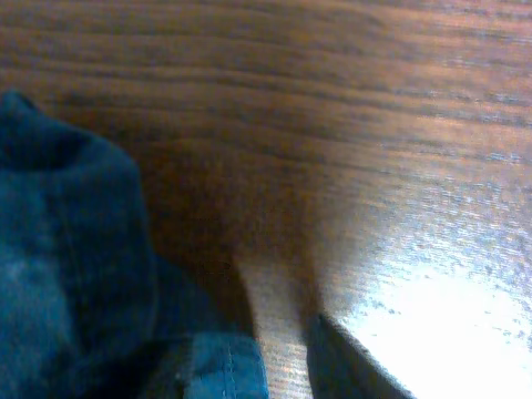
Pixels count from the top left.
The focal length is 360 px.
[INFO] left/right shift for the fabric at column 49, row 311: 5.4 centimetres to the left
